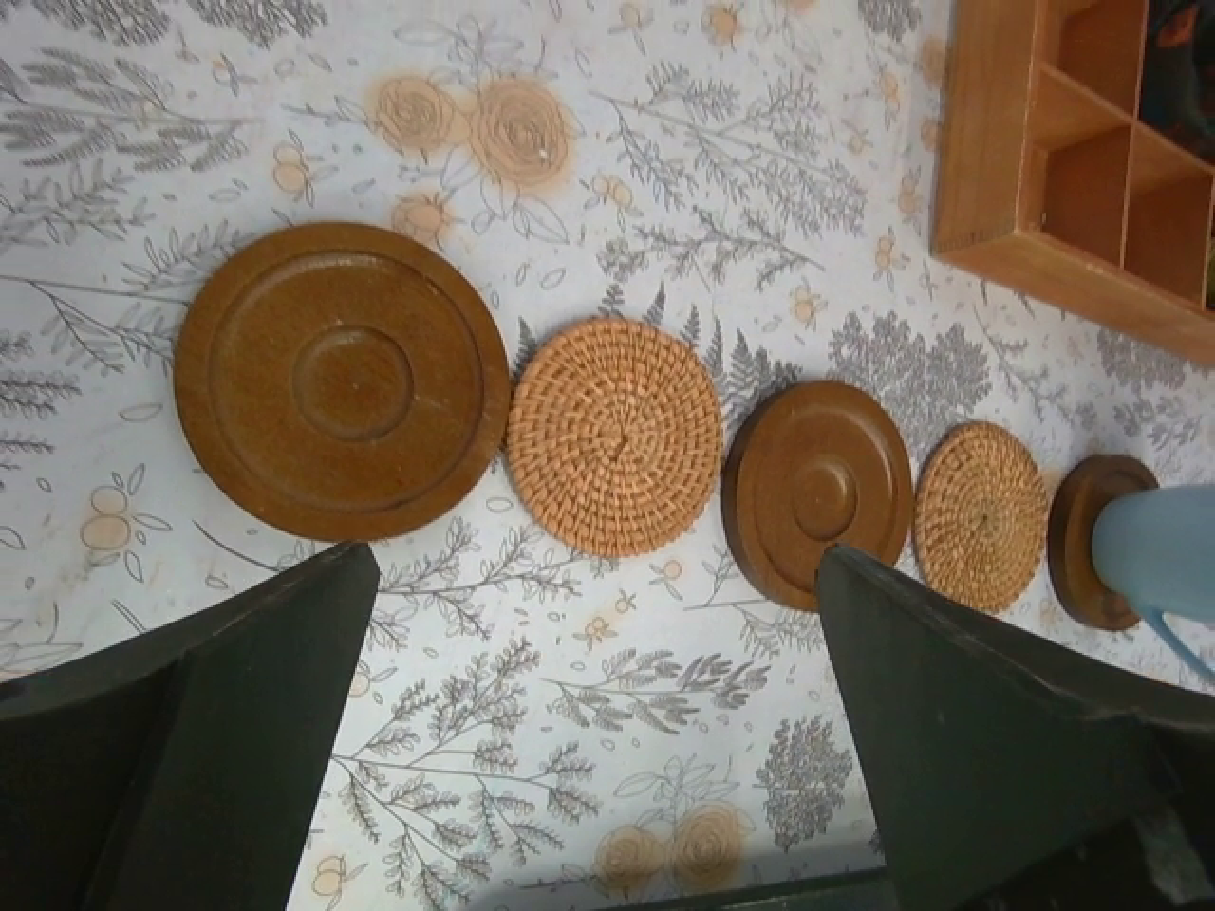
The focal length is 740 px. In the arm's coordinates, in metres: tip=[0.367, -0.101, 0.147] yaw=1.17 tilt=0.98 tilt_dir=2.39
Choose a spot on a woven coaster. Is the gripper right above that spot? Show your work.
Woven coaster: pixel (614, 431)
Where the gripper would land: (435, 524)
Error right in the picture ≈ 0.074 m
Error up in the picture ≈ 0.036 m
Picture right, in the arm's axes = (cos(yaw), sin(yaw)) = (cos(1.17), sin(1.17)) = (0.390, 0.921)
Picture up, in the arm's axes = (-sin(yaw), cos(yaw)) = (-0.921, 0.390)
Move = error right × picture right + error up × picture up = 0.074 × (0.390, 0.921) + 0.036 × (-0.921, 0.390) = (-0.004, 0.082) m
Goal = tip + move = (0.367, -0.101) + (-0.004, 0.082) = (0.363, -0.019) m
Distance to move = √((-0.004)² + 0.082²) = 0.082 m
Lined up (within 0.02 m)? 0.082 ≥ 0.02, so no
